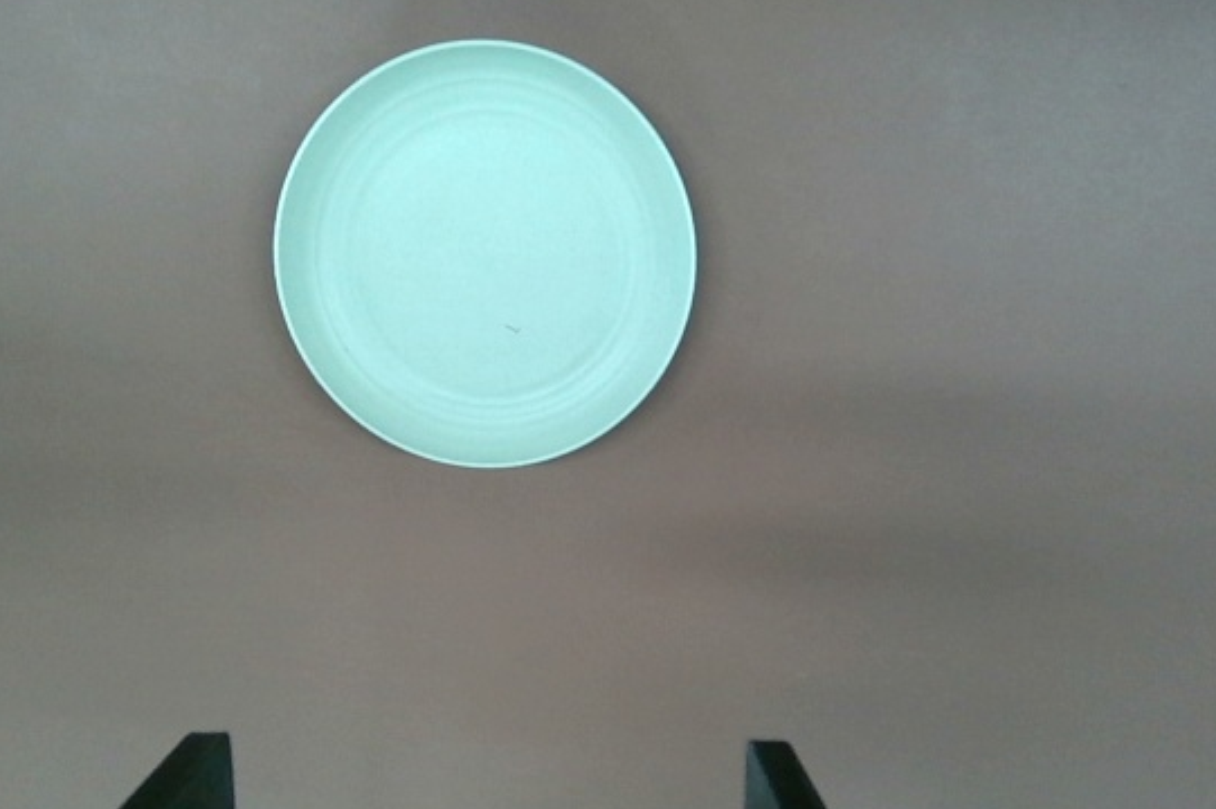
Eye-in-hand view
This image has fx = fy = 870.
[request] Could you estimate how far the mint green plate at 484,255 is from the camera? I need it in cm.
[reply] 48.6 cm.
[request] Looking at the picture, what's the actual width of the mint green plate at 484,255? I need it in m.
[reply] 0.230 m.
